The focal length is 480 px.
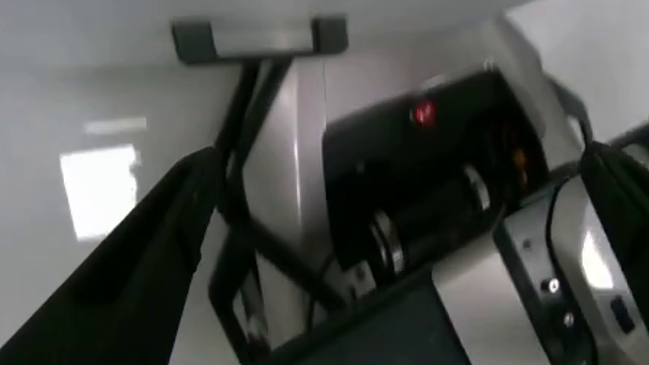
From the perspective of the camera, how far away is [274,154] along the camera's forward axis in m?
0.485

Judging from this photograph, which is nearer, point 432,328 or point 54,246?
point 432,328

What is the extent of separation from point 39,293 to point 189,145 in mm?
253

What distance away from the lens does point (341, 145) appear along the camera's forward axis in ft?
1.612

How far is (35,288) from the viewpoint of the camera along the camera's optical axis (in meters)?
0.610

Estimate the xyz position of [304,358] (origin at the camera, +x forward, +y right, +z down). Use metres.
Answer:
(0.249, -0.010, 0.091)

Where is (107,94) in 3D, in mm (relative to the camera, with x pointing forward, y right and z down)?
(634, -272, -111)

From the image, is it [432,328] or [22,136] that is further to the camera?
[22,136]

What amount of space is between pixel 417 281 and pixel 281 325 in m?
0.260

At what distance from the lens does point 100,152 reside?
625 millimetres

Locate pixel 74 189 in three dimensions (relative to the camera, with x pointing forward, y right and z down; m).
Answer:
(0.616, -0.304, 0.008)

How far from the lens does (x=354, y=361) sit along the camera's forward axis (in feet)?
0.834

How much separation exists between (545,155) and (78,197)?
59.1cm

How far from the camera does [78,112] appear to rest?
625 millimetres

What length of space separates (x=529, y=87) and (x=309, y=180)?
31.1 centimetres

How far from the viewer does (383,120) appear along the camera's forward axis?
1.648ft

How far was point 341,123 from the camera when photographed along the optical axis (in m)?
0.491

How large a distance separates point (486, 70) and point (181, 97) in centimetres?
39.6

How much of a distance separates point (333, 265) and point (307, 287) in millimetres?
41

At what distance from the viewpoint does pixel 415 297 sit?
0.262 m
